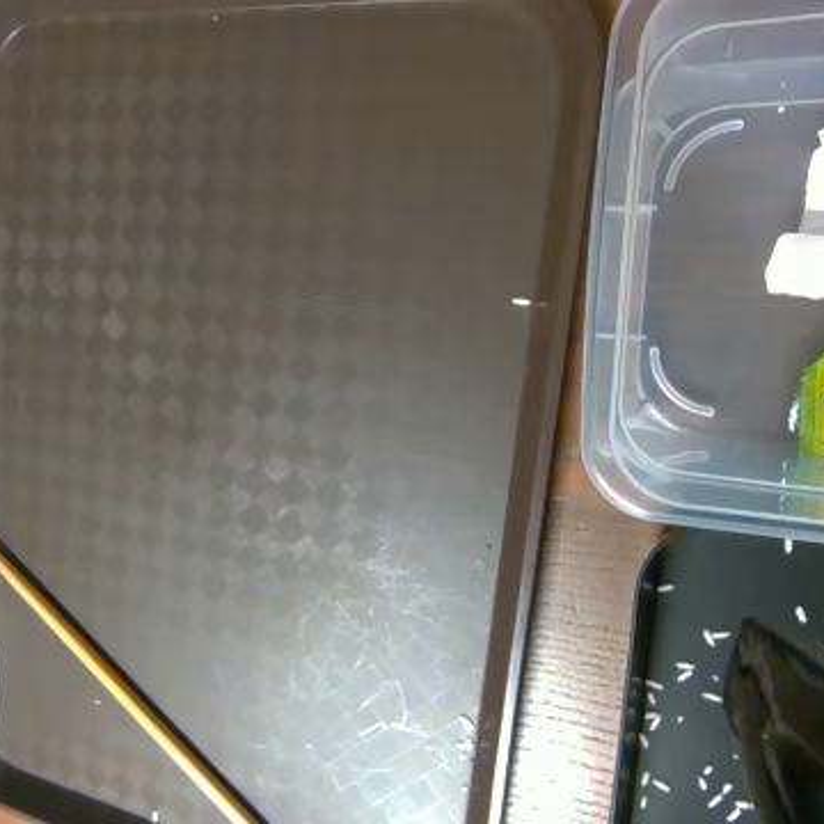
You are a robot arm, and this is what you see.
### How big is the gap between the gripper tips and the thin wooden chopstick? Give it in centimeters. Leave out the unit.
30.1

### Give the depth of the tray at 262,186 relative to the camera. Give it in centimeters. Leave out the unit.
31.3

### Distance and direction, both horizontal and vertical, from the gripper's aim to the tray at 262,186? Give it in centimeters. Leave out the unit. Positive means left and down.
(+3.9, -2.7)

